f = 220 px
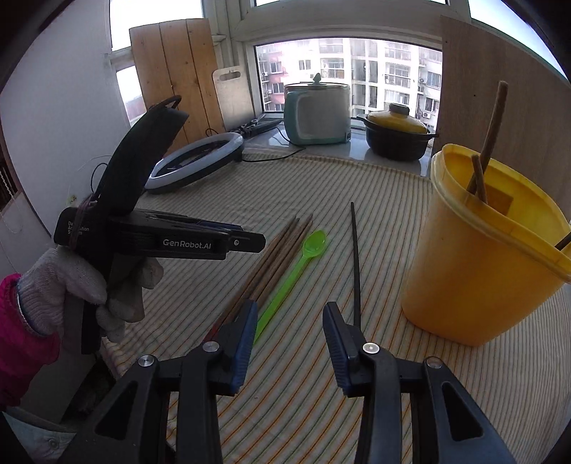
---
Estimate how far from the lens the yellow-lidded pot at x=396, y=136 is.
0.376 m

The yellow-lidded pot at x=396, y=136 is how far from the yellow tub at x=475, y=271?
0.391 m

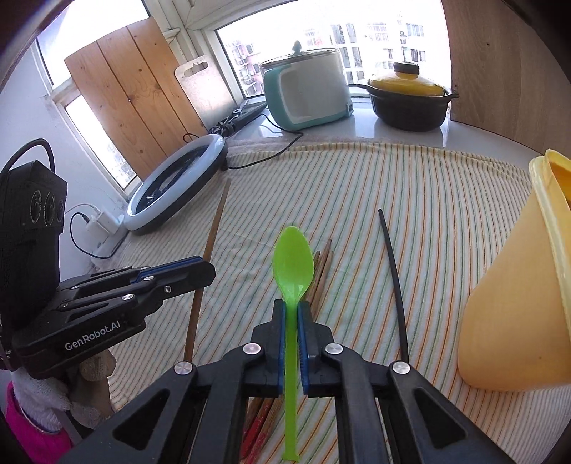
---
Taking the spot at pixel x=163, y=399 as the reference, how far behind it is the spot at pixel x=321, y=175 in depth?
0.232 m

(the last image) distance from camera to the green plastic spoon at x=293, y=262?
0.128 m

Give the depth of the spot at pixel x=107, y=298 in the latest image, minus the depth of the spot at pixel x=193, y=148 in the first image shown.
-0.433 m

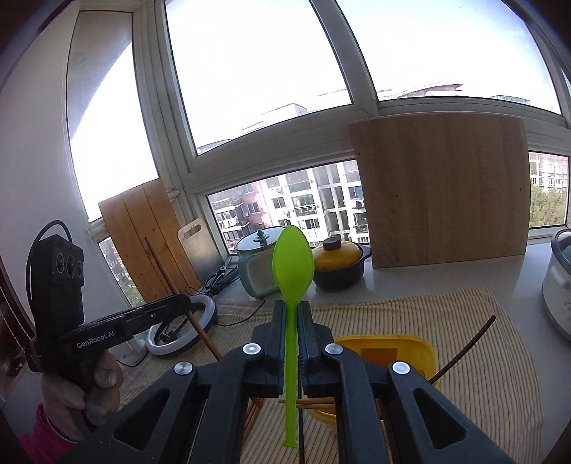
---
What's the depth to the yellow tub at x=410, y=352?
0.222 m

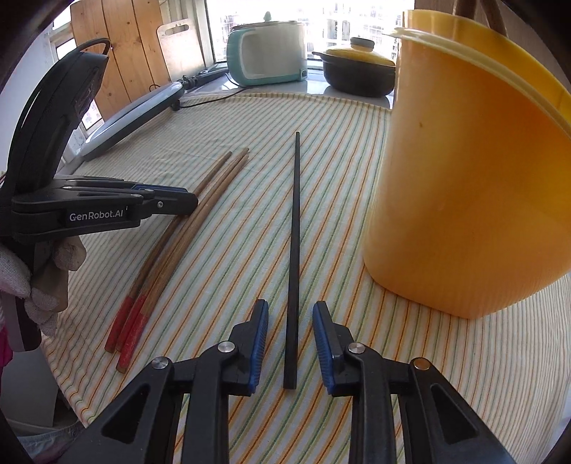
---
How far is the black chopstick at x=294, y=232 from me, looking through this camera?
0.156 m

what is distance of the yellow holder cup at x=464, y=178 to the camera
0.049 m

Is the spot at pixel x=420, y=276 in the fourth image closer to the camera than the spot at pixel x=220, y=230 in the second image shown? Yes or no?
yes

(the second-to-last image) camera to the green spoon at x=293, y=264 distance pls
0.127 m

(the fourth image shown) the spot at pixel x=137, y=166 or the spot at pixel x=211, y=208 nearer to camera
the spot at pixel x=211, y=208

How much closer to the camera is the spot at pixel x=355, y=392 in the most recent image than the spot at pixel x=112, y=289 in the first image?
0.065 m

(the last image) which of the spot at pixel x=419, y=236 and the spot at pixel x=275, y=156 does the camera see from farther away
the spot at pixel x=275, y=156

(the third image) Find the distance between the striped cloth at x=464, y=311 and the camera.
0.345 m

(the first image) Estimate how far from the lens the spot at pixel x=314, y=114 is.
0.431 m

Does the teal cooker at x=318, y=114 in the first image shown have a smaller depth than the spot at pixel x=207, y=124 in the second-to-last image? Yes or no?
yes

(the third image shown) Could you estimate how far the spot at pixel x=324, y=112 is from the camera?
0.515 m

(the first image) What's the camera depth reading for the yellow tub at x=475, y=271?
0.097 m

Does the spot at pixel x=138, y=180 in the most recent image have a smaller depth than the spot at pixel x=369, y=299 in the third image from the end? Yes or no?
no

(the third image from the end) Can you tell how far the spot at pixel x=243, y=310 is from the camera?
0.202 m

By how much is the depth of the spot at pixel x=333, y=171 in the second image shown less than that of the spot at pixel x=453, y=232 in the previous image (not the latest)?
0.198 m

